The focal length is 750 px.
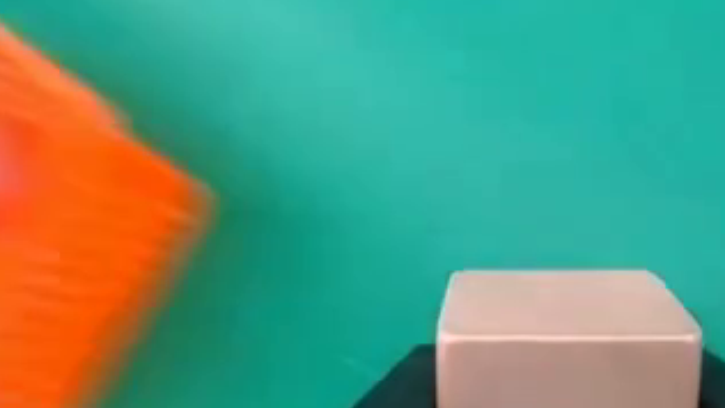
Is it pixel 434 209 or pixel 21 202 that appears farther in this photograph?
pixel 21 202

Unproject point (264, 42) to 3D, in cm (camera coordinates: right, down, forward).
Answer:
(-3.1, -5.4, 25.8)

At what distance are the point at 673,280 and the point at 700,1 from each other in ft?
0.24

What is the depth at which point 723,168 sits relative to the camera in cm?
17.1

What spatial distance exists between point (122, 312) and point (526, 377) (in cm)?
19.0

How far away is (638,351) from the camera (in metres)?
0.08

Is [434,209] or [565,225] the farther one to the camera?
[434,209]

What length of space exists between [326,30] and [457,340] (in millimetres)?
178

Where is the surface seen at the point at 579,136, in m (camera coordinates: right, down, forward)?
(0.058, -0.018, 0.193)

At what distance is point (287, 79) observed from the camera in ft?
0.82

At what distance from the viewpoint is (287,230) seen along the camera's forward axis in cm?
23.3

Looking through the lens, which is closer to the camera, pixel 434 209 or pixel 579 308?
pixel 579 308

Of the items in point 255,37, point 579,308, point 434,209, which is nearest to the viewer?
point 579,308

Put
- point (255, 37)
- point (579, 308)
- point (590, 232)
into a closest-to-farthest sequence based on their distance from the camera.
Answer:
1. point (579, 308)
2. point (590, 232)
3. point (255, 37)

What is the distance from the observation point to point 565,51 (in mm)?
201

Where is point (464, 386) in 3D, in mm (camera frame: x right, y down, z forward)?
(12, 21, 85)

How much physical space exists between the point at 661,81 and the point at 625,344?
12.3 cm

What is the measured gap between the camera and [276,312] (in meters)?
0.23

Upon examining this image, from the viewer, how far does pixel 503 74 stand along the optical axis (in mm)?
209

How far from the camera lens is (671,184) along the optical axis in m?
0.18

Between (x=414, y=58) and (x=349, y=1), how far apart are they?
0.111 feet

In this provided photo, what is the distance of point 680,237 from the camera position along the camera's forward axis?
0.17 meters

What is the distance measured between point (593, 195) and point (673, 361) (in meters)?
0.11
